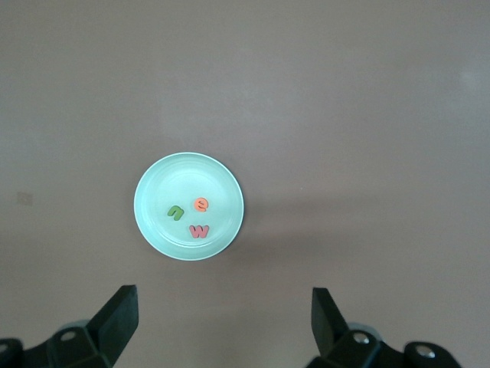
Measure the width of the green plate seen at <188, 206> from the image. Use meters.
0.198
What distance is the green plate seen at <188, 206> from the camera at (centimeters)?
55.2
